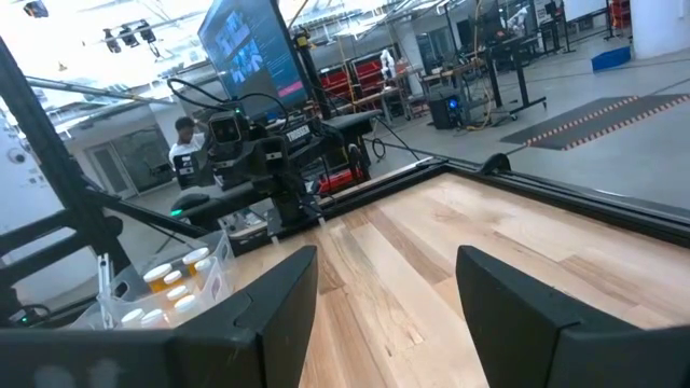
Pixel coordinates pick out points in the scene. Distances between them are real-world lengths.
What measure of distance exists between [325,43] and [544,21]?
2909 millimetres

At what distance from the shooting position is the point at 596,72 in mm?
4815

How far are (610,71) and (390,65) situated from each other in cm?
297.7

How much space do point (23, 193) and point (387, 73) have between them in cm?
402.7

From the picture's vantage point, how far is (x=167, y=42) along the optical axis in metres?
4.135

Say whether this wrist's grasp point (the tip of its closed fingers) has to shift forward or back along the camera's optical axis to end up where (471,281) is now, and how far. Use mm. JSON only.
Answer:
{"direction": "back", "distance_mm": 20}

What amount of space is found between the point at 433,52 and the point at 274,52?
4017 millimetres

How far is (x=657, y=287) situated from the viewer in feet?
1.045

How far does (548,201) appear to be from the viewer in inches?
20.68

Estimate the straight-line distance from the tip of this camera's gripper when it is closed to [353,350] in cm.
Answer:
29.7

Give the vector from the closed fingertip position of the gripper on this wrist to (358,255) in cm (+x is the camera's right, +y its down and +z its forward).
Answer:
(0.5, 7.4, 45.8)

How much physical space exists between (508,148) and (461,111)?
1203 mm

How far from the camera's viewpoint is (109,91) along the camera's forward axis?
4082 millimetres

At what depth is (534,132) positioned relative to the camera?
340.4 cm

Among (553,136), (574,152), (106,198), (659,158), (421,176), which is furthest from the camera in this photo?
(553,136)

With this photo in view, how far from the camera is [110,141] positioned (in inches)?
165.67

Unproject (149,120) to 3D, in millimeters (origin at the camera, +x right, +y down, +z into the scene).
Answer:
(-2450, -963, 4310)

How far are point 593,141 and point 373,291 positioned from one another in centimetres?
313.7

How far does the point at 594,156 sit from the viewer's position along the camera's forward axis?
2582 mm

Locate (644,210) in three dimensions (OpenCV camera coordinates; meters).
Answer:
(0.347, 0.014, 0.410)

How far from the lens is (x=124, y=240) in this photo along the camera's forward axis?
2.386 feet

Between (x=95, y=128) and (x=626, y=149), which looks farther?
(x=95, y=128)

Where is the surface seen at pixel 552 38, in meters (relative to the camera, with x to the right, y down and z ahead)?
(2.823, -2.218, 4.839)

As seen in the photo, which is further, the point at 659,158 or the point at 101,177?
the point at 101,177

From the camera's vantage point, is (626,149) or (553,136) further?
(553,136)

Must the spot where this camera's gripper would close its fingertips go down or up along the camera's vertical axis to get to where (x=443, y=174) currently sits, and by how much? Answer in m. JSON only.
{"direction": "up", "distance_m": 0.074}

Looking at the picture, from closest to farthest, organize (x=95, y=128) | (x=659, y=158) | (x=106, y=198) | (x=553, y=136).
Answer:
(x=106, y=198)
(x=659, y=158)
(x=553, y=136)
(x=95, y=128)
